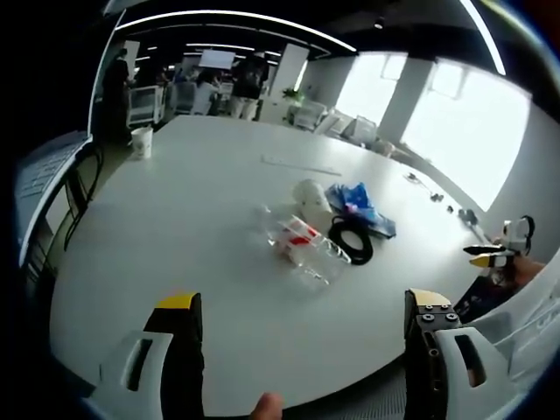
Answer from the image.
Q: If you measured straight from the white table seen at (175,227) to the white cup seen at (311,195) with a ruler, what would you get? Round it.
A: Estimated: 26 centimeters.
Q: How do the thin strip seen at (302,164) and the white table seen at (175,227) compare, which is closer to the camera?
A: It looks like the white table is nearer.
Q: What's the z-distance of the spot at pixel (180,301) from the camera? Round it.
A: Estimated at 8 centimeters.
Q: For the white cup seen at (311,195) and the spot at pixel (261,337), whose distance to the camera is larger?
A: That would be the white cup seen at (311,195).
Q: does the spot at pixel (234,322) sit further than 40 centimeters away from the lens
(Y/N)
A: N
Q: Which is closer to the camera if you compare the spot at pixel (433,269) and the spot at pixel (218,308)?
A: That would be the spot at pixel (218,308).
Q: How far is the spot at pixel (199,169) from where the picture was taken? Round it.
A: Maybe 42 centimeters.
